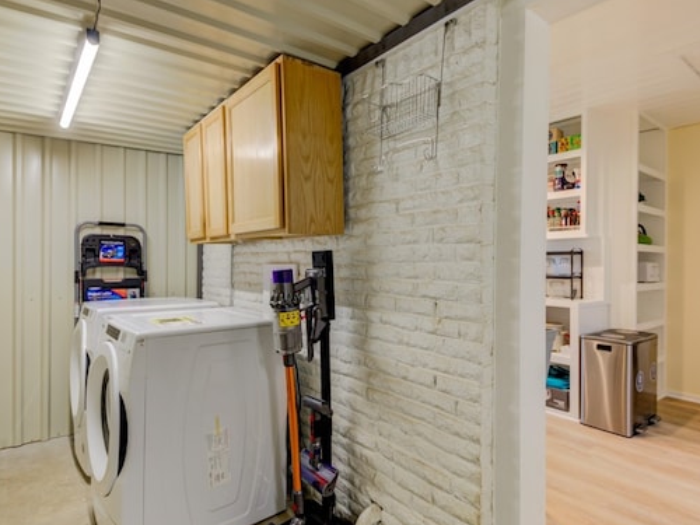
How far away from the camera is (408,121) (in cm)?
191

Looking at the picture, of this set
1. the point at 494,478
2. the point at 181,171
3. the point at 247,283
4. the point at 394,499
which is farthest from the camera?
the point at 181,171

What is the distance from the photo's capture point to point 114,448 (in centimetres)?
184

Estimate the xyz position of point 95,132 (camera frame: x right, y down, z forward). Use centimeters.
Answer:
(-199, -102, 329)

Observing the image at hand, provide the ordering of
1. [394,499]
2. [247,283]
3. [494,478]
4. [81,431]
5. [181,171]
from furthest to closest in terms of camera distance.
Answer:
[181,171] → [247,283] → [81,431] → [394,499] → [494,478]

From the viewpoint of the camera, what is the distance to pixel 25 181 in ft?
10.8

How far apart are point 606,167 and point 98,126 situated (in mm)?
4350

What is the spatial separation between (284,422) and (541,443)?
138 centimetres

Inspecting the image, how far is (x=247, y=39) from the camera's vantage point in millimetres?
2018

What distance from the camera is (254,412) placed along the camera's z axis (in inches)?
88.0

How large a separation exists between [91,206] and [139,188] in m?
0.43

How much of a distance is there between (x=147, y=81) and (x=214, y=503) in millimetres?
2377

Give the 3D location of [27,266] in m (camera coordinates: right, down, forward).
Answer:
(-2.56, 0.04, 3.29)

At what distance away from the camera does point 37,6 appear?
174 cm

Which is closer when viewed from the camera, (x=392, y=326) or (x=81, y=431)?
(x=392, y=326)

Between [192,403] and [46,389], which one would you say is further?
[46,389]

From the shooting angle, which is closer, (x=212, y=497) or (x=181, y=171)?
(x=212, y=497)

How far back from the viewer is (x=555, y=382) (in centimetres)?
387

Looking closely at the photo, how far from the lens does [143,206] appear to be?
383 cm

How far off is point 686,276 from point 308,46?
14.3 feet

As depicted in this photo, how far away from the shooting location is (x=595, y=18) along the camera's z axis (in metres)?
2.30

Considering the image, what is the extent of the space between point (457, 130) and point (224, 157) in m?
1.48

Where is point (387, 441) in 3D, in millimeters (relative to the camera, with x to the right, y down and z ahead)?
(176, 857, 1975)
